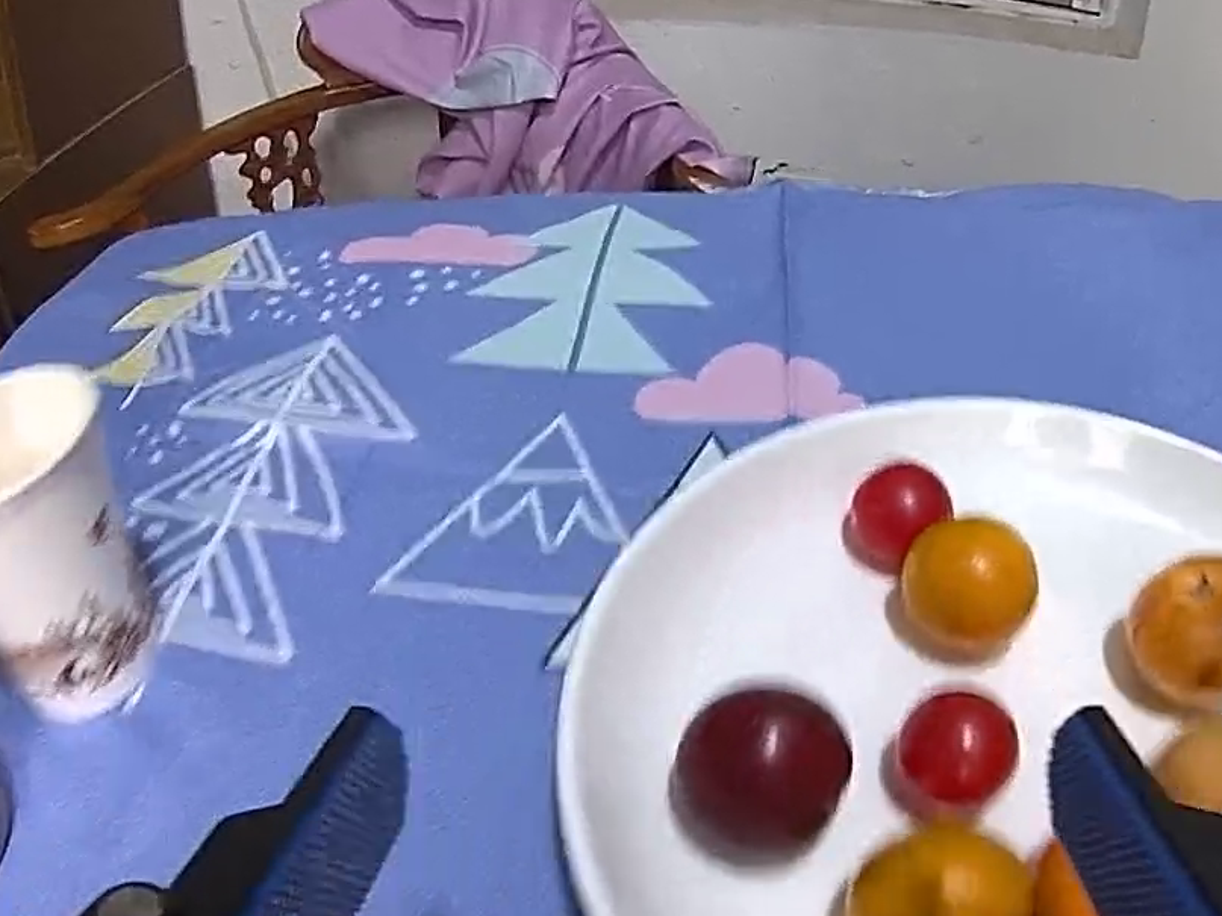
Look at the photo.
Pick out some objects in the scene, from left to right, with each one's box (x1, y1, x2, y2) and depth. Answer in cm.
wooden chair: [26, 27, 725, 250], 90.6 cm
red cherry tomato: [846, 462, 954, 575], 26.6 cm
red cherry tomato: [895, 690, 1019, 812], 19.9 cm
small orange fruit: [899, 516, 1039, 654], 23.6 cm

